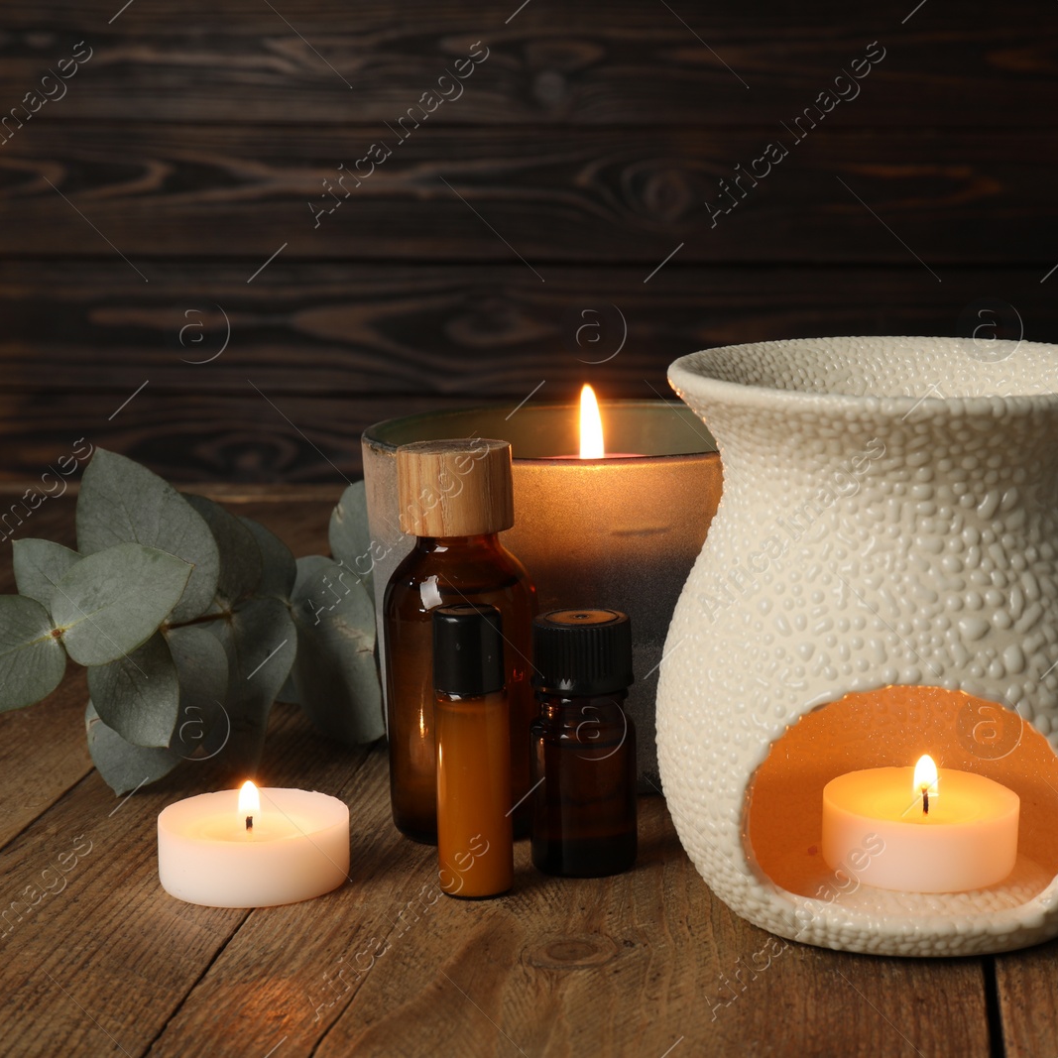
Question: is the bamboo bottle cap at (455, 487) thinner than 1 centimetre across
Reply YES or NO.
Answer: NO

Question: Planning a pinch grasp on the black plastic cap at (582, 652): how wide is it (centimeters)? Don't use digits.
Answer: two centimetres

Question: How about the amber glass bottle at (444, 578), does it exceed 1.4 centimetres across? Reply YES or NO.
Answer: YES

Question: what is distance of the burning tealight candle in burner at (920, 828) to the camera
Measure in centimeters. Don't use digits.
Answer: forty-three centimetres

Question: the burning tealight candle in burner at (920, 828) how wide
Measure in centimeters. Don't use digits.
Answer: four centimetres

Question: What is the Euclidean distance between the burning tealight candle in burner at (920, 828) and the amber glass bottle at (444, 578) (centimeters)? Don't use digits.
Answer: twelve centimetres

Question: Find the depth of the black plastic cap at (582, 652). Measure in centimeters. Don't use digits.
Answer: forty-five centimetres

